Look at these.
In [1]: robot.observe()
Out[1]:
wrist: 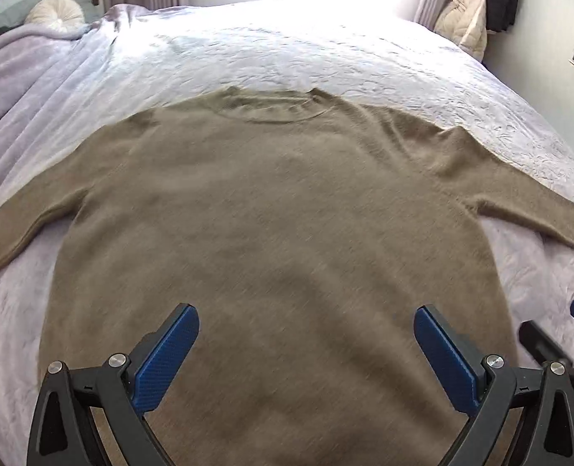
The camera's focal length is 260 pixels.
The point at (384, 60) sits 0.432 m from the camera.
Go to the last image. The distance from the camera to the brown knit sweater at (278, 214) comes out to 0.207 m.
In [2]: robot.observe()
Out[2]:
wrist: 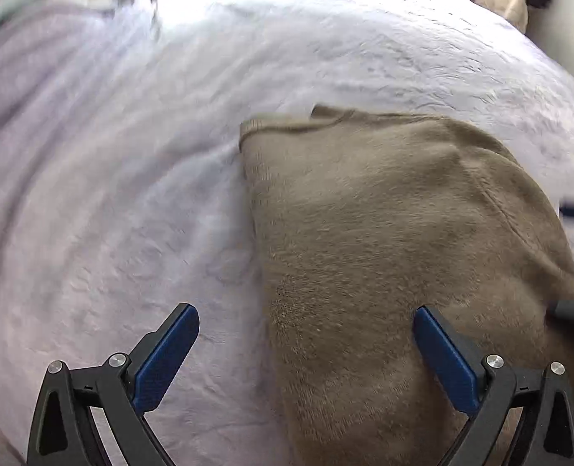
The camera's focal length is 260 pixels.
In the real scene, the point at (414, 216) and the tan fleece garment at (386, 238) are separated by 0.022 m, point to point.
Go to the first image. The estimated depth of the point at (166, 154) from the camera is 0.245 m.
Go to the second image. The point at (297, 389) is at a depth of 0.093 m.
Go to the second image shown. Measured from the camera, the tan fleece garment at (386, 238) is 0.119 m away.
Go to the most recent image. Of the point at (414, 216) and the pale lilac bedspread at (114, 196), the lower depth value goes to the point at (414, 216).
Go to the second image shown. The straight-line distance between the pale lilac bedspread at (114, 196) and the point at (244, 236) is 0.131 m.
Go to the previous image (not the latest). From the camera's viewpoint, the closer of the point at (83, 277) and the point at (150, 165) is the point at (83, 277).
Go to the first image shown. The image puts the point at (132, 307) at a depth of 0.157 m.
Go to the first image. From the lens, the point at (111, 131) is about 0.271 m away.
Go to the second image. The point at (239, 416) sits 0.111 m from the camera.
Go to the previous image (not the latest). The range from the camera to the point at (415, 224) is 0.204 m.
